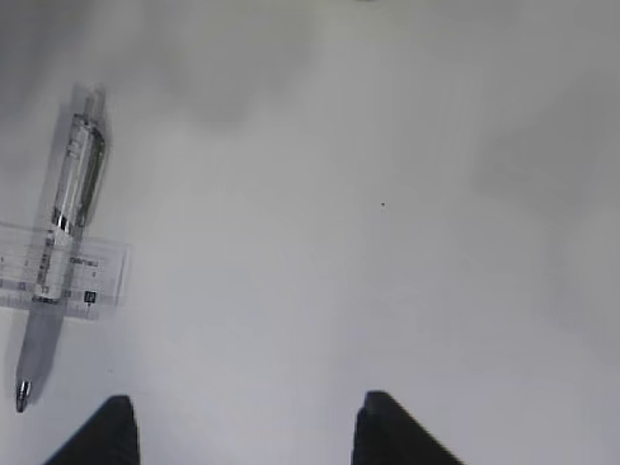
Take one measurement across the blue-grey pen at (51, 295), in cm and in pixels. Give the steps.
Real size ≈ 15.1 cm
Edges: (25, 409), (99, 92)
Size in pixels = √((99 - 25)² + (409 - 92)²) = 326 px
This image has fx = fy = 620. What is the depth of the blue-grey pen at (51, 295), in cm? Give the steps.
Depth = focal length · real size / size in pixels = 620 · 15.1 / 326 = 28.7 cm
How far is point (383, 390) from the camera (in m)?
0.317
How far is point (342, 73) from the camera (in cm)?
29.8
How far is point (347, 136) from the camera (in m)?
0.301
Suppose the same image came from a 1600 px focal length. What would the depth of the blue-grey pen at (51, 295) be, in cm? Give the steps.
Depth = focal length · real size / size in pixels = 1600 · 15.1 / 326 = 74.1 cm
